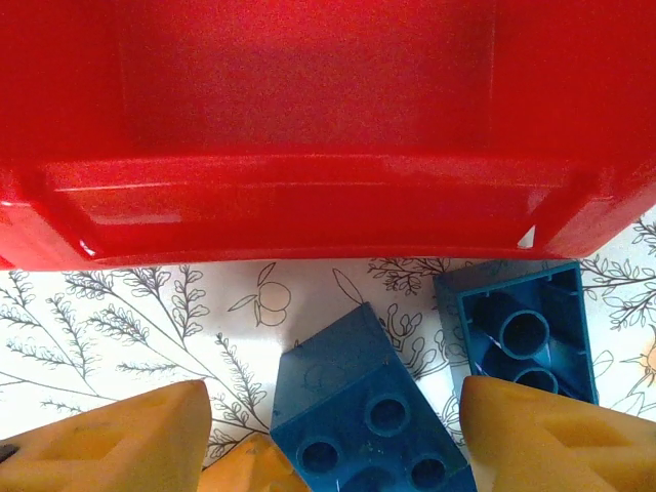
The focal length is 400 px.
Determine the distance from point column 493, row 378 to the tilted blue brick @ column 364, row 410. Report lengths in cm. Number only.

3.0

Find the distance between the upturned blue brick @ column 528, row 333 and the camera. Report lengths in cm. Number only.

10.4

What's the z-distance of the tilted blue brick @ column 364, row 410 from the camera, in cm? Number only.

8.0

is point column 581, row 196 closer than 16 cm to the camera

Yes.

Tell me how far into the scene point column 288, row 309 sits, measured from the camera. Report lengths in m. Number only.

0.118

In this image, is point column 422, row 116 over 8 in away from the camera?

No.

